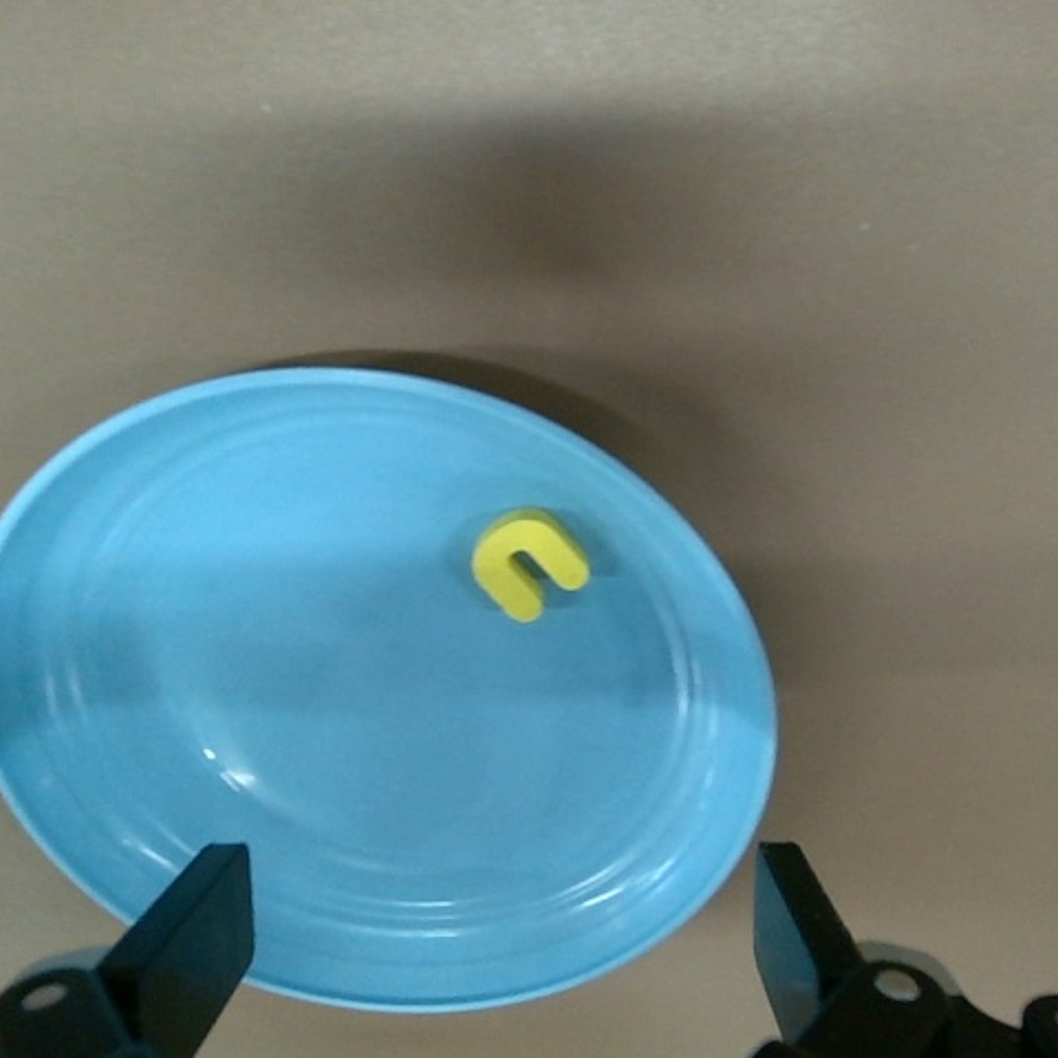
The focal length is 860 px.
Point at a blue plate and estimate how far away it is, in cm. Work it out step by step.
Position in the image: (236, 638)
Edges: (10, 507), (730, 867)
Apparent size = √((730 − 10)² + (867 − 507)²) = 805 px
True size ≈ 19.1 cm
Depth = focal length × true size ÷ apparent size = 860 × 19.1 ÷ 805 = 20.4 cm
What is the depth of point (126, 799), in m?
0.24
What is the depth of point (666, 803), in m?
0.23
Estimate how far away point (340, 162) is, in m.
0.17
